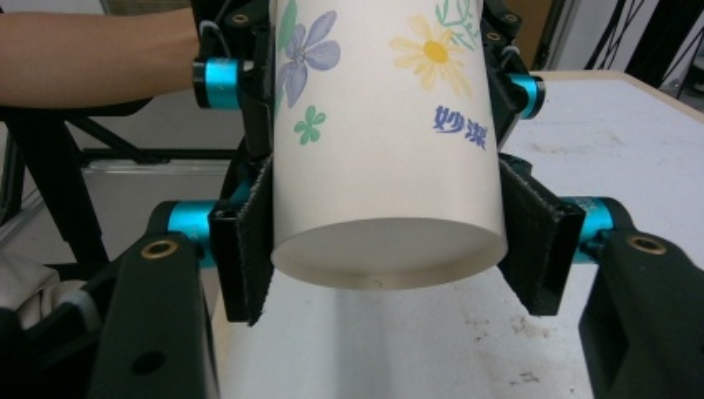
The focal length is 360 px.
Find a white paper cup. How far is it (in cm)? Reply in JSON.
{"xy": [389, 211], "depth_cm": 7.0}
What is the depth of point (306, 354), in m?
0.198
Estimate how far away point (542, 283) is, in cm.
8.2
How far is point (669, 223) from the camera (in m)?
0.282
